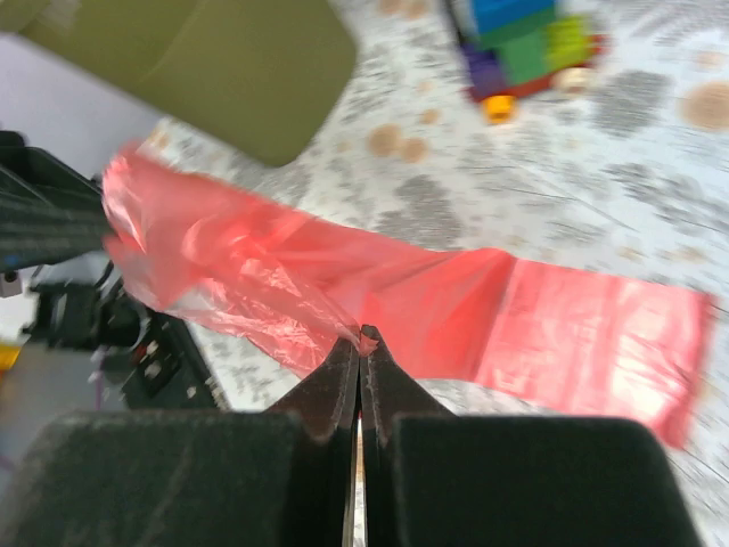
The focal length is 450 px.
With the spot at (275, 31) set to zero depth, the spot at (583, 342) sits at -7.0cm.
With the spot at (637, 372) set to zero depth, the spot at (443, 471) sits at -29.6cm.
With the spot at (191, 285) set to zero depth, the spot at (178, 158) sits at 50.9cm.
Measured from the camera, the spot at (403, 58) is 49.7cm away.
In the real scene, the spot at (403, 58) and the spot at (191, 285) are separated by 43.3cm, point to point.
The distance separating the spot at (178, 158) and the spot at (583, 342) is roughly 59.8cm.
